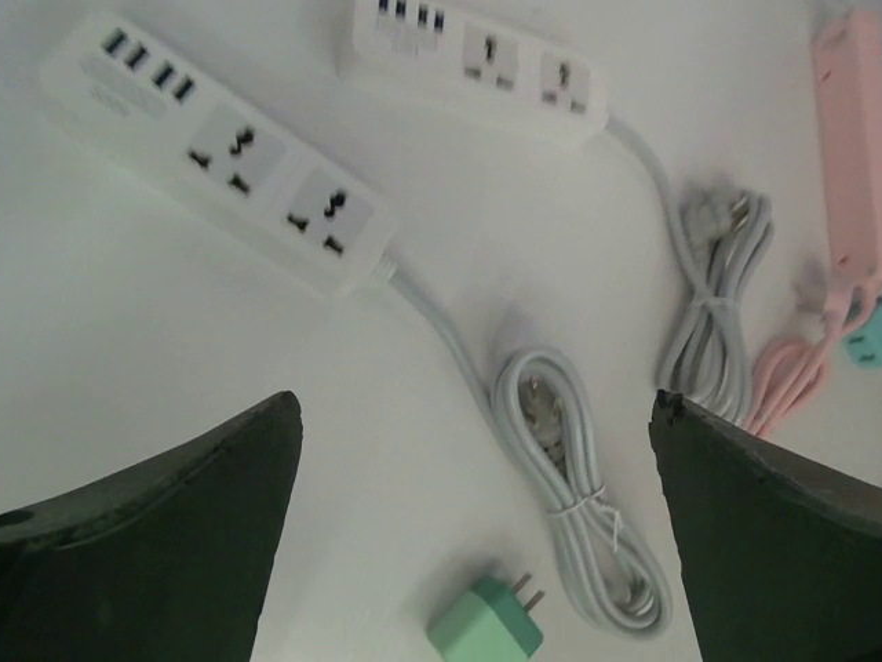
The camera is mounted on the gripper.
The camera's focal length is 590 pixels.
Q1. If the mint-green USB plug is to end up where the white power strip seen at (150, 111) is now, must it go right or left in the camera view?
Options: left | right
A1. left

Q2. Is it false that the white power strip sits right of the photo's centre?
Options: yes | no
A2. yes

